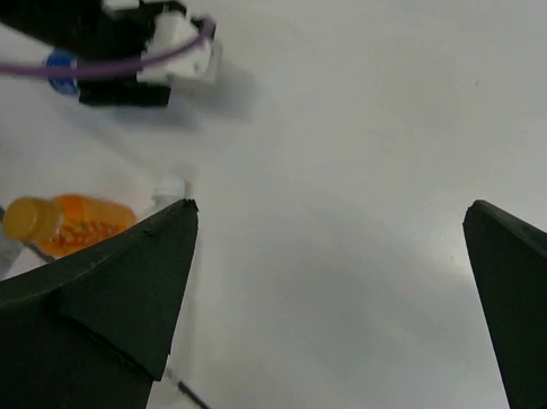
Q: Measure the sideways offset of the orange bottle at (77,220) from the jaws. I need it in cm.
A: Left by 24.3 cm.
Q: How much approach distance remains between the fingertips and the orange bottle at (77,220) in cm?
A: 14.0 cm.
